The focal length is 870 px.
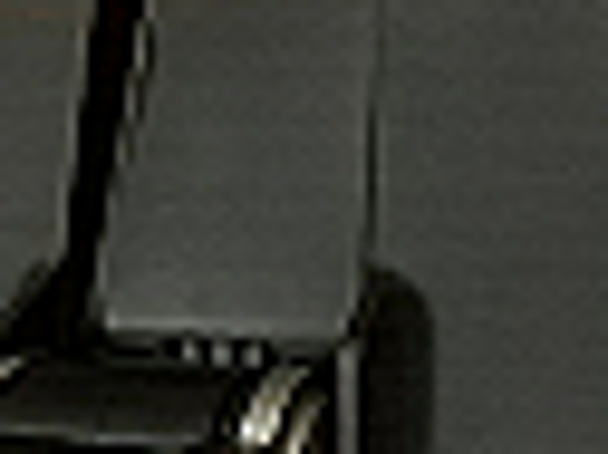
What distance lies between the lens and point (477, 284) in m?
0.42

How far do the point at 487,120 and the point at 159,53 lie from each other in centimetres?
24.3

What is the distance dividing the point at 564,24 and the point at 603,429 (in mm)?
199

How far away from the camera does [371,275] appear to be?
44.5 centimetres

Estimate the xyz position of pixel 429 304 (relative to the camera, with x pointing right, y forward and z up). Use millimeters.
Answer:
(62, 431, -38)

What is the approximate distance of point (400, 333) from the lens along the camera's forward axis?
0.43 metres

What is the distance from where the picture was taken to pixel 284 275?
0.50 m

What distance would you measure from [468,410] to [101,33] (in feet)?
1.08

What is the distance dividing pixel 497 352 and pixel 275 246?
0.488ft

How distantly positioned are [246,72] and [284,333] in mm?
170

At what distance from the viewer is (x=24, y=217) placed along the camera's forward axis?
1.783 feet

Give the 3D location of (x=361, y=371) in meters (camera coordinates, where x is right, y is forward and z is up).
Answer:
(0.029, 0.430, -0.071)

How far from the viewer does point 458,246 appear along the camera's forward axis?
0.43m

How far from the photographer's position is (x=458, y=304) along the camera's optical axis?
426mm

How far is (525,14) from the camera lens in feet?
1.45

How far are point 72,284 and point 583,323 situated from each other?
0.979 feet

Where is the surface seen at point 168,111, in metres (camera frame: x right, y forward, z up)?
(-0.086, 0.563, 0.075)

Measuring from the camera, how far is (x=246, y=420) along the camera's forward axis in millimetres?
369
